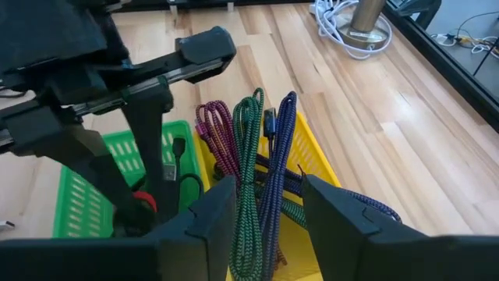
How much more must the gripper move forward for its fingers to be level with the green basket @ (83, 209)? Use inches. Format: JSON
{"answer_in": 3.5}
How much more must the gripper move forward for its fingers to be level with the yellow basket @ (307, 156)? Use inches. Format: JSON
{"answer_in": 5.2}
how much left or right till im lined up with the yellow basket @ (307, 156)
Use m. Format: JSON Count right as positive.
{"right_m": 0.048}
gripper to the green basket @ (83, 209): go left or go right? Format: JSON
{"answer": "left"}
